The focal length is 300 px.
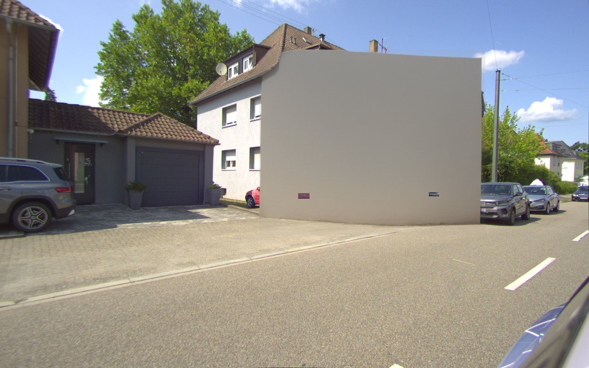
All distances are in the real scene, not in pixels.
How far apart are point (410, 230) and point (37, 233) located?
10104 mm

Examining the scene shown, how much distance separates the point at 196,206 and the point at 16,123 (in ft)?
21.3

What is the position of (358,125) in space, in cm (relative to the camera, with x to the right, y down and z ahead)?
(439, -345, 1983)

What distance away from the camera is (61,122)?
1147cm

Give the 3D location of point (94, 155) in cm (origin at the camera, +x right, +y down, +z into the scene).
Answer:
(-769, -94, 1196)

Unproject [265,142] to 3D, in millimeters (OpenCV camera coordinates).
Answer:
(-1352, -1973, 16566)

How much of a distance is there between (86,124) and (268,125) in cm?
815

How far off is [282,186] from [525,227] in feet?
29.3

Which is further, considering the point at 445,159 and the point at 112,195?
the point at 445,159

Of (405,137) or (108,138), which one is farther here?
(405,137)

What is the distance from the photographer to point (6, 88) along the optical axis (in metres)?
9.14

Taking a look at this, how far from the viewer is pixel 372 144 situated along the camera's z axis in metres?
20.9

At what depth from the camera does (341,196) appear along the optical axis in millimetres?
16064

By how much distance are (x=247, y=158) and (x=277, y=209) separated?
17.3 ft

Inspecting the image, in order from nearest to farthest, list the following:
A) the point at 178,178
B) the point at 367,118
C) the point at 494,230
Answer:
1. the point at 494,230
2. the point at 178,178
3. the point at 367,118

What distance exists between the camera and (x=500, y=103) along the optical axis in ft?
85.1

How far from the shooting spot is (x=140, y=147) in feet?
40.6

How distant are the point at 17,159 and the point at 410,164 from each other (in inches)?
952

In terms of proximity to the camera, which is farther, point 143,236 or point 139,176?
point 139,176

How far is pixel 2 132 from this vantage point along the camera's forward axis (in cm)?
910

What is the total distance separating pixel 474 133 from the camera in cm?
2978

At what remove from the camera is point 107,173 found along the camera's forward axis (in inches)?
479

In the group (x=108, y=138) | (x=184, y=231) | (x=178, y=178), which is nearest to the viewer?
(x=184, y=231)
